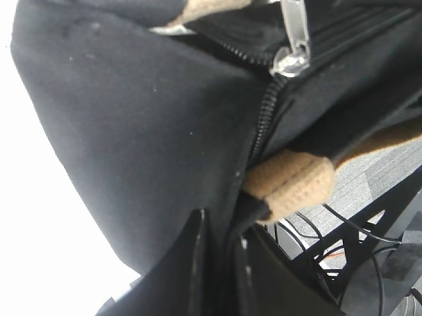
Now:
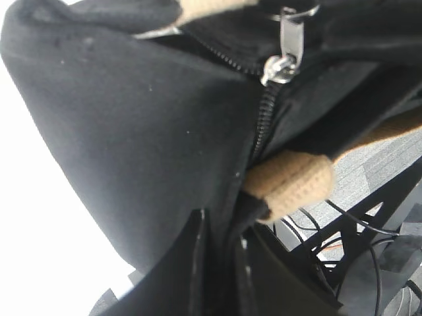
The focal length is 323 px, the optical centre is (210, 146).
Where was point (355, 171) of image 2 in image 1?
[357, 178]
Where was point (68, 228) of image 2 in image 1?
[70, 236]
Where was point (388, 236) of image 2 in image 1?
[390, 244]
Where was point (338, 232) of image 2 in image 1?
[340, 240]
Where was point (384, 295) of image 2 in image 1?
[387, 303]
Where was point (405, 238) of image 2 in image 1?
[407, 246]
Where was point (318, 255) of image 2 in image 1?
[320, 263]
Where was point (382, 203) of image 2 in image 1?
[384, 210]
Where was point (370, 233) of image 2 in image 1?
[373, 241]
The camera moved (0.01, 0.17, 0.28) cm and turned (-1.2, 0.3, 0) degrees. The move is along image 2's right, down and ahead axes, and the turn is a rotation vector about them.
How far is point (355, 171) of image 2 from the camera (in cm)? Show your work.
Same point in image 1: (357, 178)
Lens distortion: small
Corrected for the turn = (357, 178) rotated by (1.2, -0.3, 0) degrees = (355, 171)
Disparity in x = 355 − 355 = 0 px, too small to triangulate
Depth ≈ 141.9 cm
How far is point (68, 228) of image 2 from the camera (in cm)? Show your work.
Same point in image 1: (70, 236)
Lens distortion: small
Corrected for the turn = (70, 236) rotated by (1.2, -0.3, 0) degrees = (69, 229)
Disparity in x = 69 − 68 = 1 px, too small to triangulate
Depth ≈ 28.9 cm
